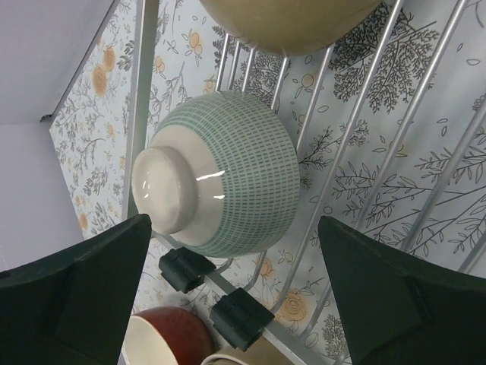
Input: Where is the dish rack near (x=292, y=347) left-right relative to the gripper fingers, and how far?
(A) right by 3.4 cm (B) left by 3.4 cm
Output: (A) right by 3.4 cm
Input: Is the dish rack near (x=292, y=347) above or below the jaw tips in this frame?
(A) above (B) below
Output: (B) below
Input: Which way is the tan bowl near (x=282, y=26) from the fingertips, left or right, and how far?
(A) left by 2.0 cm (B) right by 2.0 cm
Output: (B) right by 2.0 cm
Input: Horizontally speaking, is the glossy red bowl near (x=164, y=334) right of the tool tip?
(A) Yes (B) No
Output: (B) No
